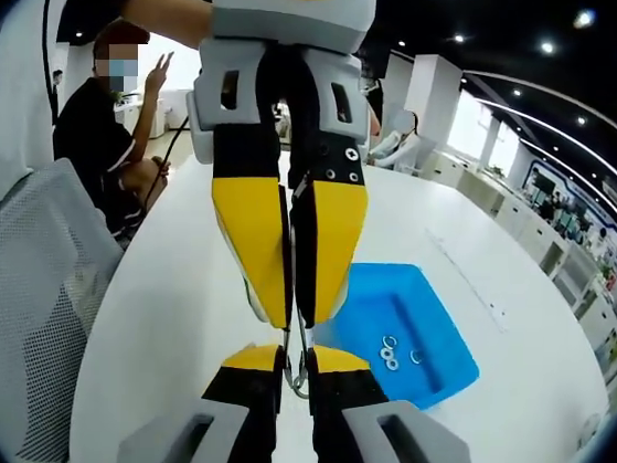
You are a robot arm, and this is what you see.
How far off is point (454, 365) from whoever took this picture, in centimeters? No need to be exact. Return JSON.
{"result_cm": 18}

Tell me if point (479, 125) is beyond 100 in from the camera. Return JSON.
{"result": true}

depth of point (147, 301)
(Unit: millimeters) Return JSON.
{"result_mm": 202}

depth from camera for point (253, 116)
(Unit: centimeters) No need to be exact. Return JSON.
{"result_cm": 8}

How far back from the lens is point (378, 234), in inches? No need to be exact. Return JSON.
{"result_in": 17}

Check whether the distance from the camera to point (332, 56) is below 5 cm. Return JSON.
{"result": false}

